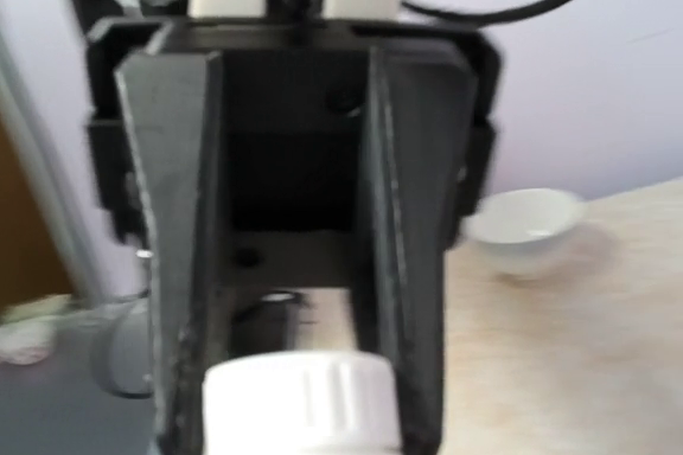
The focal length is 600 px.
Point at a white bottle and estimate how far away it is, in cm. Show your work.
Location: (301, 424)
Opposite edges: (205, 427), (397, 427)
Size in the image = 397 - 205 = 192 px
Actual size ≈ 2.6 cm
Distance from the camera = focal length * actual size / size in the image = 600 * 2.6 / 192 = 8.1 cm
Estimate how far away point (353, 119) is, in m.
0.132
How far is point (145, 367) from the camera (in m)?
0.663
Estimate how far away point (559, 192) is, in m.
0.618
